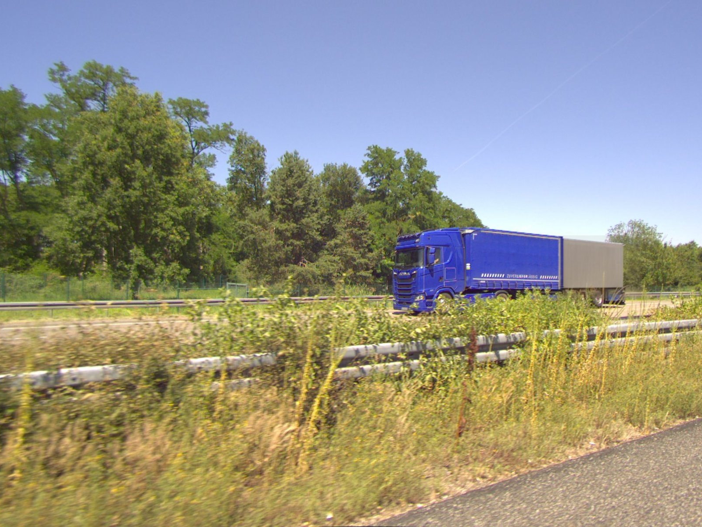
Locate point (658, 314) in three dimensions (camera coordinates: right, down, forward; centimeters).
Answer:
(522, 82, 713)

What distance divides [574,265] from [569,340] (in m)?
22.0

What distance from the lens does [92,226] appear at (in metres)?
28.4

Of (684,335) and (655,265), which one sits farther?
(655,265)

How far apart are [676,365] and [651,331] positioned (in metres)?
1.28

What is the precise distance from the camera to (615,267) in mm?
26568

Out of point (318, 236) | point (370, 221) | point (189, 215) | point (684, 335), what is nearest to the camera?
point (684, 335)

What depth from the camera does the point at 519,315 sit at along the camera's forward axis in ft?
17.1

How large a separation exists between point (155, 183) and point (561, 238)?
998 inches

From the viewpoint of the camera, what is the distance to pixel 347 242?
66565 mm

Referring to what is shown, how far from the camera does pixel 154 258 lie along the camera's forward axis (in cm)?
3231

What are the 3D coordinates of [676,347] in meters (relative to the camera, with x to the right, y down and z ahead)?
(4.79, 1.19, 6.17)

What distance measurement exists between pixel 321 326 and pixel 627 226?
87.5 m

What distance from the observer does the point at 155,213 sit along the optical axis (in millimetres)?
29101

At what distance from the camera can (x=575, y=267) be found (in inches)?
968

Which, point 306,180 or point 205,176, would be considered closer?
point 306,180

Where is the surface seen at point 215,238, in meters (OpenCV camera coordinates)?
(-16.36, -2.95, 52.83)

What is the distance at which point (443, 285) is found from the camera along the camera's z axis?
65.6ft

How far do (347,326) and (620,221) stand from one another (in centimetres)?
8365

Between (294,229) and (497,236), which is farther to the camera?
(294,229)

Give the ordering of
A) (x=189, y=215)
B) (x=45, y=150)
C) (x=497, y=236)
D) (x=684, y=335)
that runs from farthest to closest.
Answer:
(x=45, y=150) → (x=189, y=215) → (x=497, y=236) → (x=684, y=335)

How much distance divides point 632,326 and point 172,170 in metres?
30.9

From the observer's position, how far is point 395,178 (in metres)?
72.9
